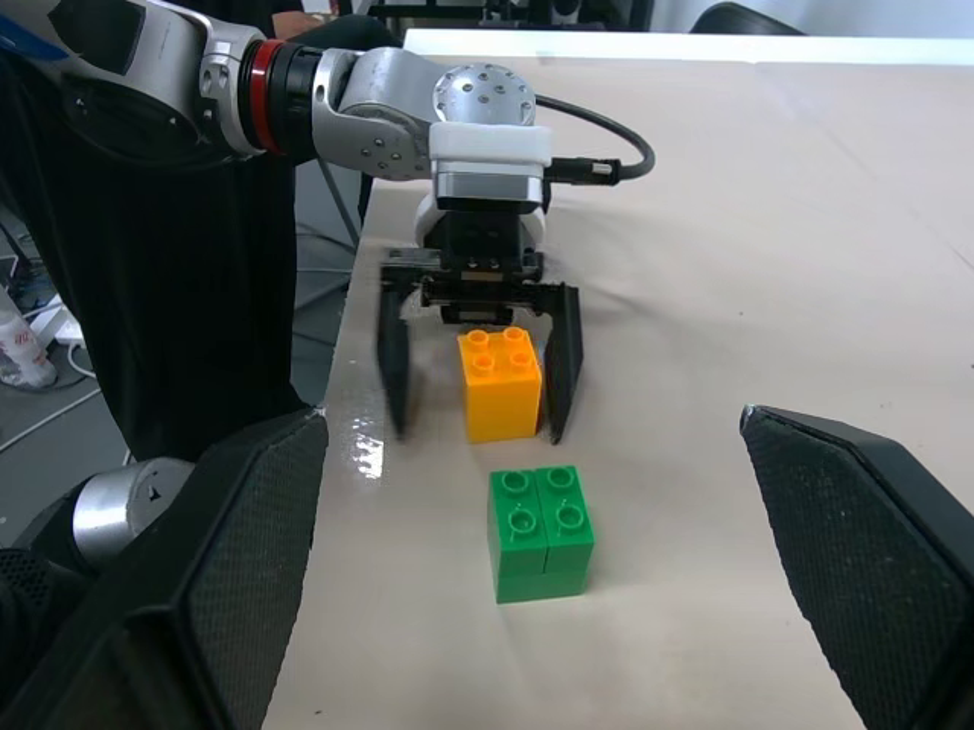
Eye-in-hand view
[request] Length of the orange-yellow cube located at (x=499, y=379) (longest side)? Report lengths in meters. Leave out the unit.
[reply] 0.047
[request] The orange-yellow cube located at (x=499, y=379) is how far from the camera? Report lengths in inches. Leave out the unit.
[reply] 9.5
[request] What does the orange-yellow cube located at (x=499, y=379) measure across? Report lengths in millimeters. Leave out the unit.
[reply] 32
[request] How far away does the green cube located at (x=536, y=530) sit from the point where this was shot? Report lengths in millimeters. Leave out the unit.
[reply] 192
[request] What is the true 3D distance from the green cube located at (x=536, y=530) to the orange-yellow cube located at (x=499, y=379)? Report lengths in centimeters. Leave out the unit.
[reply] 6.9
